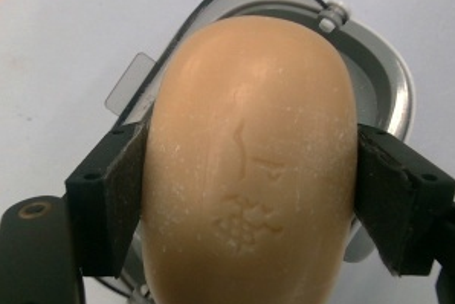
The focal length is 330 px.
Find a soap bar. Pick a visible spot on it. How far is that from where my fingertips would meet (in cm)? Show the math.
Where the fingertips would meet: at (239, 140), depth ≈ 10.8 cm
Soap bar: at (249, 165), depth ≈ 7.8 cm
Ahead = object depth - fingertip depth = 7.8 - 10.8 = -3.0 cm
Right of the fingertips ≈ 0.1 cm
Down from the fingertips ≈ 0.7 cm
Distance = √(ahead² + right² + down²) = √((-3.0)² + 0.1² + 0.7²) = 3.1 cm
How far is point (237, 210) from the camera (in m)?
0.077
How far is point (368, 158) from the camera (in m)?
0.089
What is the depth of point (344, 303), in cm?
15.9
